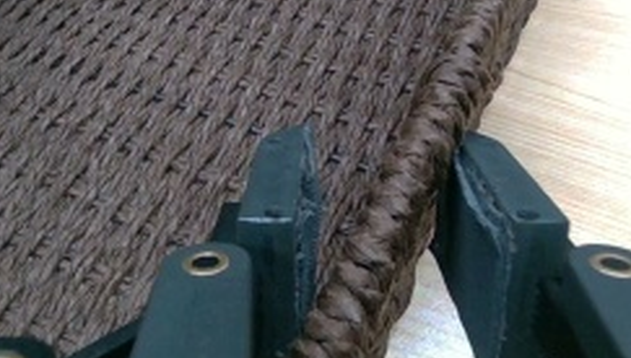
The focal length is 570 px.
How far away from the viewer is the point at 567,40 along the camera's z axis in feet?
0.85

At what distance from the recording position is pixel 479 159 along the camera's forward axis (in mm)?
90

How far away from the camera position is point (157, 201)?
20.6 centimetres

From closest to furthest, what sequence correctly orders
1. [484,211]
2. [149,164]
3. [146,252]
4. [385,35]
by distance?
[484,211] < [146,252] < [149,164] < [385,35]

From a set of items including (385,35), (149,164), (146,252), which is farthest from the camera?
(385,35)

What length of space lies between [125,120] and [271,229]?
0.563 ft

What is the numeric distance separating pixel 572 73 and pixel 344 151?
11.7 centimetres

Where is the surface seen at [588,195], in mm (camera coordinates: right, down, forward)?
(104, 6, 214)

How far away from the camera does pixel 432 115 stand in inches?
3.71

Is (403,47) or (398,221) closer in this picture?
(398,221)

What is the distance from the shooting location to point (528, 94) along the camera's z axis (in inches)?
9.55

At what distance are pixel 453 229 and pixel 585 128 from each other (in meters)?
0.17

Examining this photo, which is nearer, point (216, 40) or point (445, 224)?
point (445, 224)

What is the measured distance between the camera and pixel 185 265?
0.07 metres

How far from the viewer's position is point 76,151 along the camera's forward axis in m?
0.22

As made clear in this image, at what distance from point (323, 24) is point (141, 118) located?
3.48 inches

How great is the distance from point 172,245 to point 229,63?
0.09 m

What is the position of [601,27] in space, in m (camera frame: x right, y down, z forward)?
(0.137, -0.073, 0.262)

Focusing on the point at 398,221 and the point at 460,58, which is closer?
the point at 398,221

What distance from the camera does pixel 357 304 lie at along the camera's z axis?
77 mm

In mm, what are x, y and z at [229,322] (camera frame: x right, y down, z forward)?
(-9, 15, 62)

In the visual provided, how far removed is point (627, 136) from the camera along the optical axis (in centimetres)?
22.8

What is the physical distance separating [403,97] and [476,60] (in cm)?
11.5
